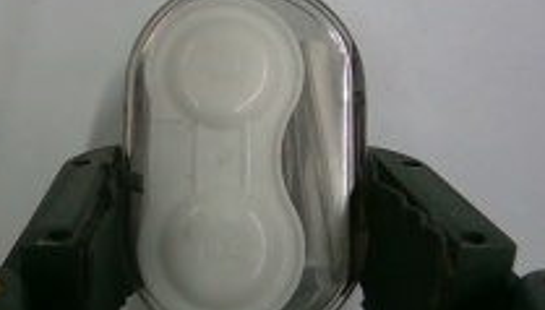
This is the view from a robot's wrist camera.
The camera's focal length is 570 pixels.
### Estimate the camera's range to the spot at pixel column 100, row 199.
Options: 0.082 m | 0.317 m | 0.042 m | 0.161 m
0.082 m

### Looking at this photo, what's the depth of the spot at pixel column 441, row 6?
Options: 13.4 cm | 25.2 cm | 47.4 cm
13.4 cm

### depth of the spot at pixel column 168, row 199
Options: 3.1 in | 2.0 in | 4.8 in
3.1 in

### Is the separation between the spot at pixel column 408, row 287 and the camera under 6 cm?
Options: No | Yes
No

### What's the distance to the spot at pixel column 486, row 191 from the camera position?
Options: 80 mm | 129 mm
129 mm

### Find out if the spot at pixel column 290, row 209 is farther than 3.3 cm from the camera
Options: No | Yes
Yes

